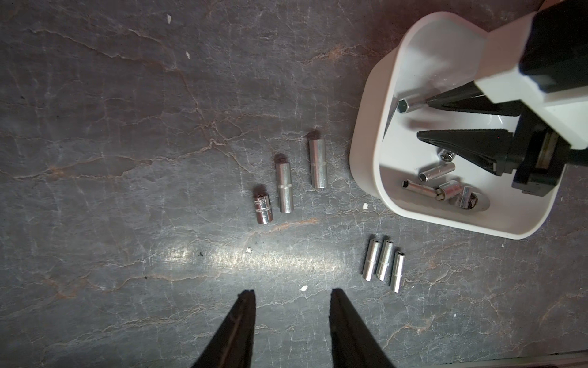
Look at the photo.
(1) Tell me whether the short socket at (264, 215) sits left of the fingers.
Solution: yes
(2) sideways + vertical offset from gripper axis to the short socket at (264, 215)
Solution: 1.1 in left and 1.3 in down
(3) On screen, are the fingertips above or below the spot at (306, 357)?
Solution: above
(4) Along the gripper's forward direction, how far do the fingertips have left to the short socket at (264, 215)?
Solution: 4.3 in
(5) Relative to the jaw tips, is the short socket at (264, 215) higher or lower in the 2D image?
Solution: higher
